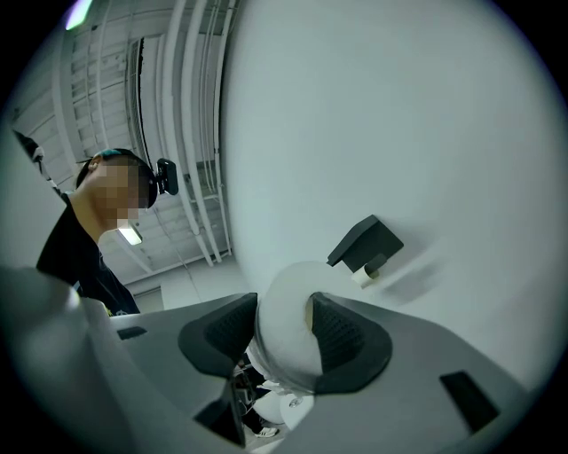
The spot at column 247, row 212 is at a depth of 109.2 cm.
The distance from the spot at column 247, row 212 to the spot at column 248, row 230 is 18.5 cm.
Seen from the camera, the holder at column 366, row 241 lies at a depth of 30.4 cm.
